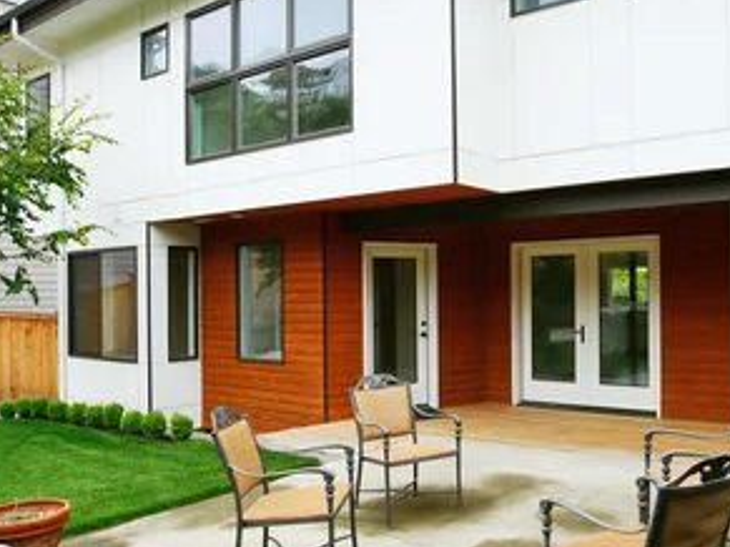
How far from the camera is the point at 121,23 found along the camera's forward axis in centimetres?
999

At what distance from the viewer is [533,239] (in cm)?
896

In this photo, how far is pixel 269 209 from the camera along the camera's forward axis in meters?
8.02

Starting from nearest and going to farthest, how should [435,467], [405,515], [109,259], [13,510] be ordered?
[13,510] < [405,515] < [435,467] < [109,259]

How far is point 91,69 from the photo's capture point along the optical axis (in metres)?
10.5

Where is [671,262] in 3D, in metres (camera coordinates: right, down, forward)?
(3.65, -0.13, 7.73)

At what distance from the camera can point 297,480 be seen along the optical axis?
585 cm

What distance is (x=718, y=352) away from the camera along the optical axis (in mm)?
7365

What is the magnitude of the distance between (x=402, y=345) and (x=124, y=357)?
13.1 feet

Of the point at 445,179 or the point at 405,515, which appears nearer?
the point at 405,515

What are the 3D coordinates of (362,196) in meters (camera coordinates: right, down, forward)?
(0.01, -0.77, 7.02)

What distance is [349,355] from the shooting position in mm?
8593

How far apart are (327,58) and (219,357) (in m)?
4.62

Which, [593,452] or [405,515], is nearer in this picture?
[405,515]

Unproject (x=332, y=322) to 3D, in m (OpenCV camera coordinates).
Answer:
(-0.36, 0.61, 8.55)

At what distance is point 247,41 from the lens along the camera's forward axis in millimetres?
8199

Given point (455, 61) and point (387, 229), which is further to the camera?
point (387, 229)

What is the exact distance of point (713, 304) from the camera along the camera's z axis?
742 cm

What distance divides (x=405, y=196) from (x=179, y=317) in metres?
4.40

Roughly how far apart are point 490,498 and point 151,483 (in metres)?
2.81

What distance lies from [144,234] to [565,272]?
18.6 feet

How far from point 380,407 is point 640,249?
4.41 meters

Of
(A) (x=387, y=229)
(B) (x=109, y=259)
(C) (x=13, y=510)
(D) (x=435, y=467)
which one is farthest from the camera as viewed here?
(B) (x=109, y=259)
